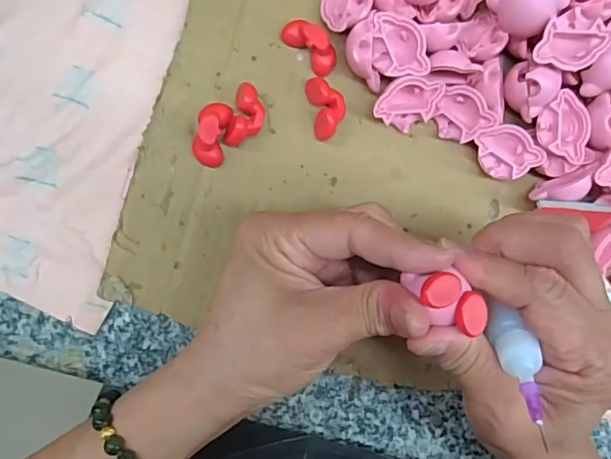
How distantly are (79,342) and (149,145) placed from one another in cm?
10.5

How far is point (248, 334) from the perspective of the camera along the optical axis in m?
0.21

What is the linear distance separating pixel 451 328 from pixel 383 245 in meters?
0.04

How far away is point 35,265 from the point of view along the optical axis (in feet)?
0.86

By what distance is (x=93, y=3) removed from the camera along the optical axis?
0.902 feet

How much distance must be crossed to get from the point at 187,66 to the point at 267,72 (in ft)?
0.13

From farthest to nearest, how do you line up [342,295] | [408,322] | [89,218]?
[89,218], [342,295], [408,322]

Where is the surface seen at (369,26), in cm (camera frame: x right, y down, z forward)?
(3.3, -10.3, 27.0)

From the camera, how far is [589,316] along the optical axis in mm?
196

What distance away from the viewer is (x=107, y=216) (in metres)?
0.27

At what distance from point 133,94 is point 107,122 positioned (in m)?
0.02

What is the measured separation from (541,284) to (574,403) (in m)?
0.05

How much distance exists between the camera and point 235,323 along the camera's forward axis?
8.38 inches

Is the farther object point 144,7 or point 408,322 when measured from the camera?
point 144,7

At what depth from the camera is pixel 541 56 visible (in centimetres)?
25.9

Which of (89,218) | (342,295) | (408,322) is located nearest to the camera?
(408,322)

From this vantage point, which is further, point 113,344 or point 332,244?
point 113,344

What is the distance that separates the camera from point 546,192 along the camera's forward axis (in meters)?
0.28

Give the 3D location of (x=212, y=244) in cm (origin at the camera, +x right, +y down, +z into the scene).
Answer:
(-4.8, 0.8, 27.1)

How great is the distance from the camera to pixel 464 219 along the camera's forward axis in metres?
0.29

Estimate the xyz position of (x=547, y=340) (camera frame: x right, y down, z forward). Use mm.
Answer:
(95, 43, 198)

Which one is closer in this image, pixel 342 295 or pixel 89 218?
pixel 342 295
